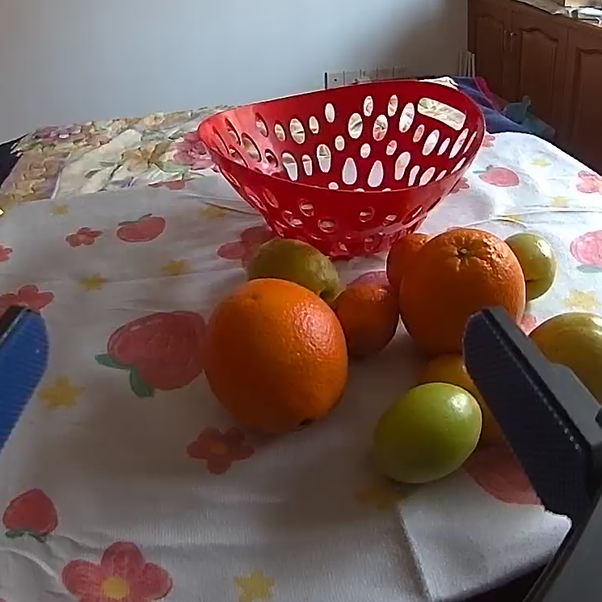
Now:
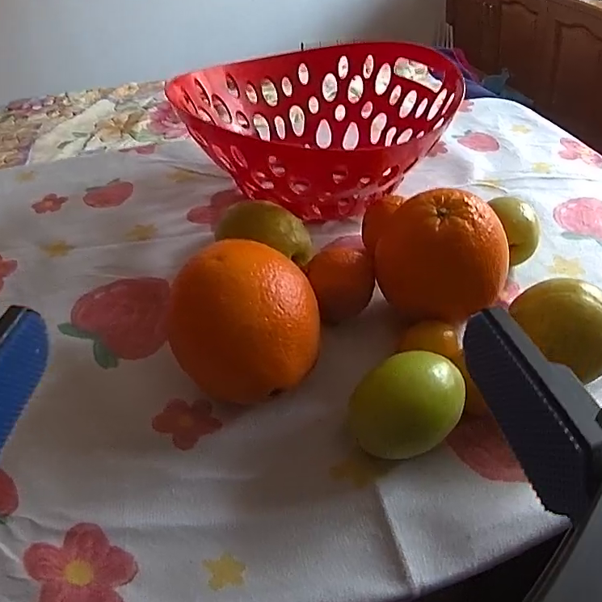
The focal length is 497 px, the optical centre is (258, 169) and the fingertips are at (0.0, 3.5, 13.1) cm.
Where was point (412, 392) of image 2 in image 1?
[432, 421]
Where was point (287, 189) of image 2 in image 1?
[315, 228]
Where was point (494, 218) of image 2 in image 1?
[512, 257]
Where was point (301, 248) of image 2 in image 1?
[329, 285]
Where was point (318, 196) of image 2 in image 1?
[345, 234]
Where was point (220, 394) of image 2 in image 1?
[252, 423]
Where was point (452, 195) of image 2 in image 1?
[472, 236]
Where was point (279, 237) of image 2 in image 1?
[309, 275]
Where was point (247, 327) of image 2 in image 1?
[280, 362]
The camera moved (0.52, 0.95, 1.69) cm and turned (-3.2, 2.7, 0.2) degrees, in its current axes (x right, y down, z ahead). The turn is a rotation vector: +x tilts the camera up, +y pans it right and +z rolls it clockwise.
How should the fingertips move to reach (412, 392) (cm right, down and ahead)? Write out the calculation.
Same point in image 1: (432, 421)
Lens distortion: too large to triangulate
Depth ≈ 19.4 cm
Right of the camera ≈ 6.7 cm
Down from the camera ≈ 9.8 cm
Offset = (right, down, depth) − fingertips = (6.7, 9.8, 19.4) − (0.0, 3.5, 13.1) = (6.7, 6.3, 6.3) cm
Between the fingers? no
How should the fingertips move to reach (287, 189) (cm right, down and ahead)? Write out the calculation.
Same point in image 1: (315, 228)
Lens distortion: too large to triangulate
Depth ≈ 35.2 cm
Right of the camera = (x − centre x) × depth ÷ focal length = (287 − 258) × 35.2 ÷ 497 = 2.1 cm
Down from the camera = (y − centre y) × depth ÷ focal length = (189 − 169) × 35.2 ÷ 497 = 1.4 cm
Offset = (right, down, depth) − fingertips = (2.1, 1.4, 35.2) − (0.0, 3.5, 13.1) = (2.1, -2.1, 22.1) cm
Between the fingers? no
